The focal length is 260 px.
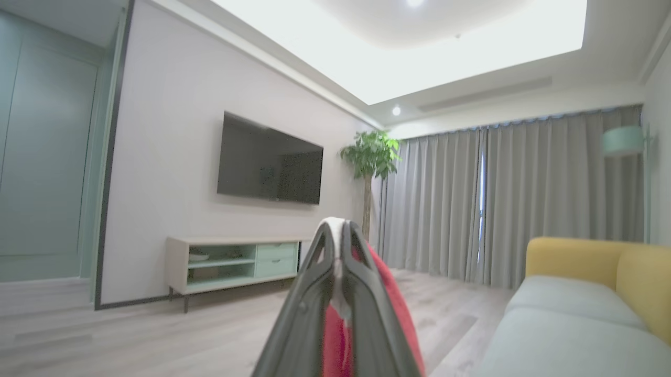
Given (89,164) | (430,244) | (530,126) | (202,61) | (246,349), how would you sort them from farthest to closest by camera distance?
(430,244), (530,126), (89,164), (202,61), (246,349)

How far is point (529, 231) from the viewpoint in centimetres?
294.5

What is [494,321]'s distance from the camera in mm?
1958

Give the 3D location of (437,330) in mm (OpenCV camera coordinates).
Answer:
(692, 826, 1748)

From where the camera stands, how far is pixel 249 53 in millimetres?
2447

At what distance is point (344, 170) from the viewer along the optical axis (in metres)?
3.55

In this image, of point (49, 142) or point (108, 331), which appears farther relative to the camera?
point (49, 142)

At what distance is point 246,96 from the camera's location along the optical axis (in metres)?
2.46

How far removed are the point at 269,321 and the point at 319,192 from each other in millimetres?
1658

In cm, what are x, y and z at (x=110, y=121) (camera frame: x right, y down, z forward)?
(-153.1, -59.6, 170.6)

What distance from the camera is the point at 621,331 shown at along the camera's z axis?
921 mm

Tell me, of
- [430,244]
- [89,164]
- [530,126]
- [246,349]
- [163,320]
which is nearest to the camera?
[246,349]

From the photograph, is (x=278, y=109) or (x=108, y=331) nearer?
(x=108, y=331)

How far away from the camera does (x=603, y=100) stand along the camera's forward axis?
8.318ft

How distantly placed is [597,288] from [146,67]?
138.72 inches

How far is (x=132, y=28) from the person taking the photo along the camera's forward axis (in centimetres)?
178.7

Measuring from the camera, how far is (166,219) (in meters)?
1.99

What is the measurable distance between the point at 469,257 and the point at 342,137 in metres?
2.30

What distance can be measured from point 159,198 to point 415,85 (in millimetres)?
2889

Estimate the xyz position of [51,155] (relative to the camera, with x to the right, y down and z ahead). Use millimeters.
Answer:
(-2587, -490, 2223)

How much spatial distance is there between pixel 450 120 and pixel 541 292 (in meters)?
2.74

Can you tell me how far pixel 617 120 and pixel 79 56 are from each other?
5.42 meters

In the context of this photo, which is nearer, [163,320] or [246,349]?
[246,349]
